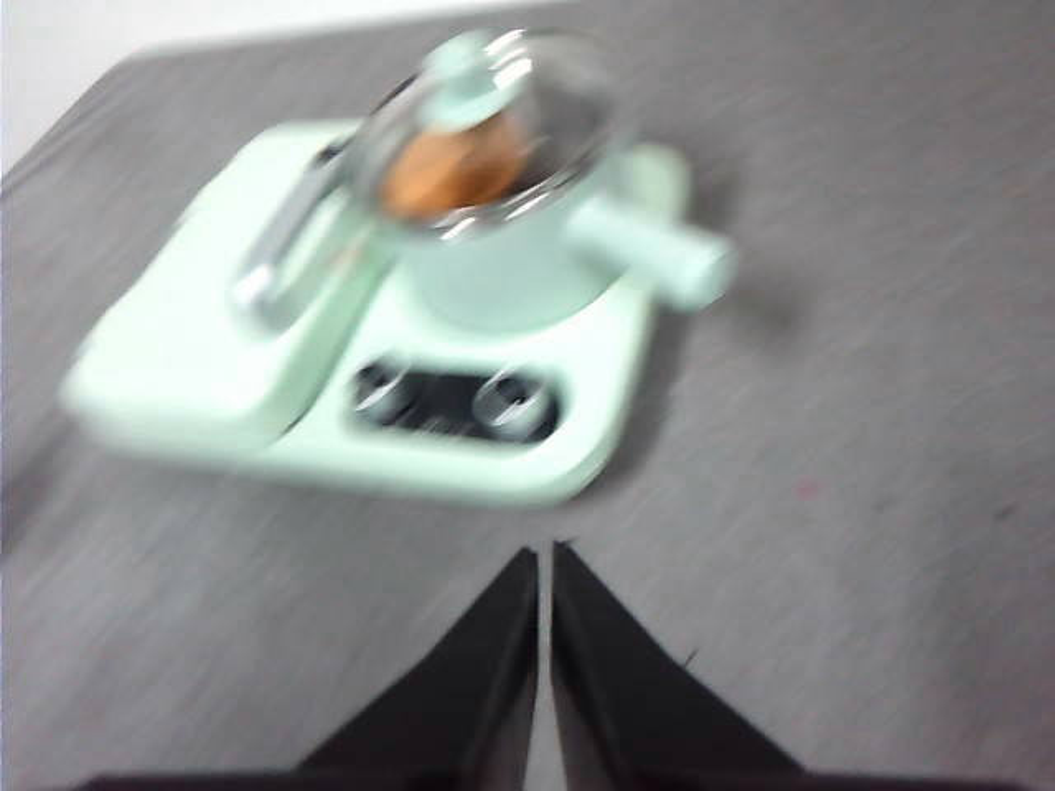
the lid near <455, 165> depth value = 41 cm
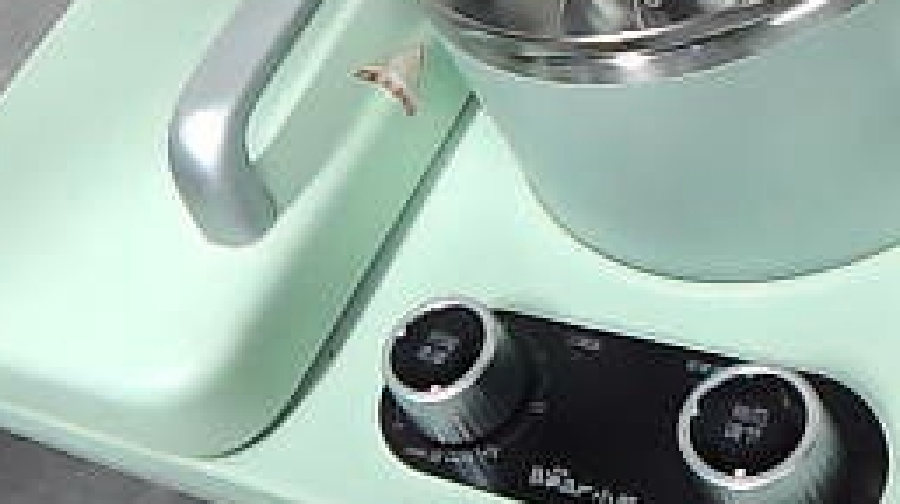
the knob near <453, 358> depth value = 40 cm
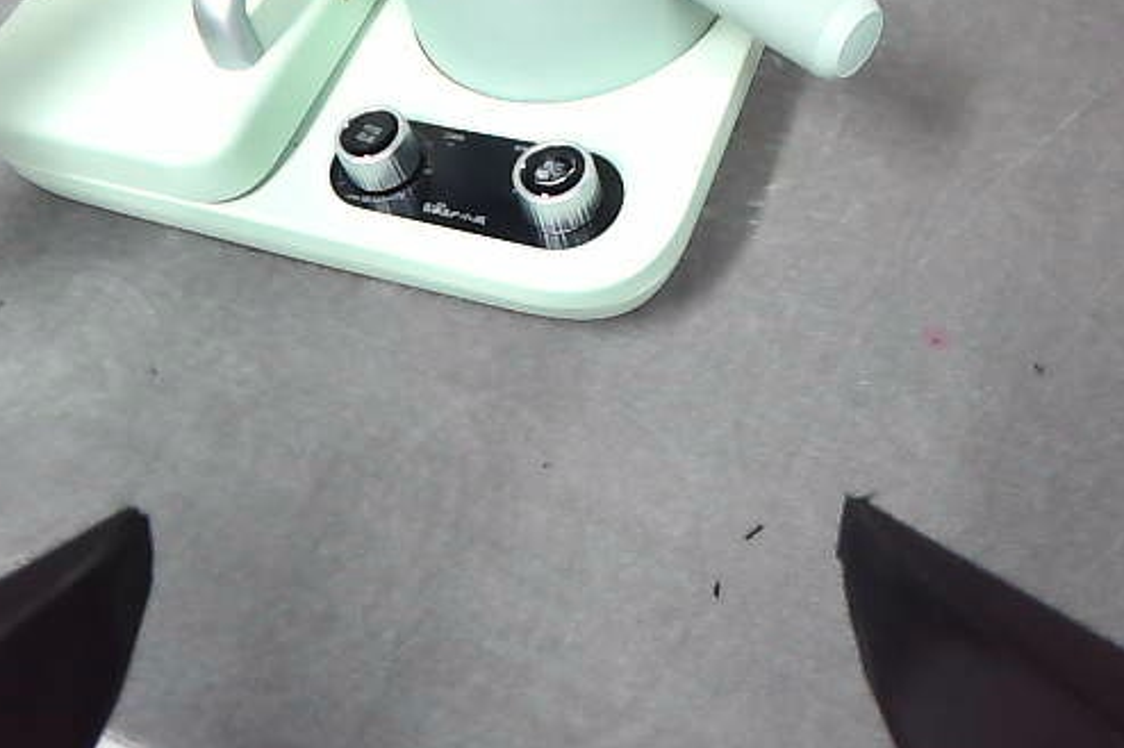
the lid near <101, 85> depth value = 47 cm
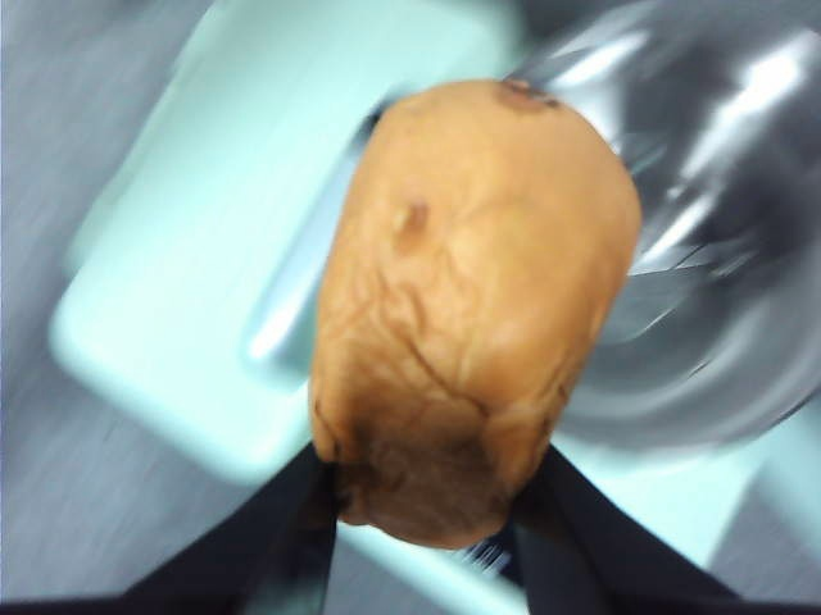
the potato depth value = 8 cm
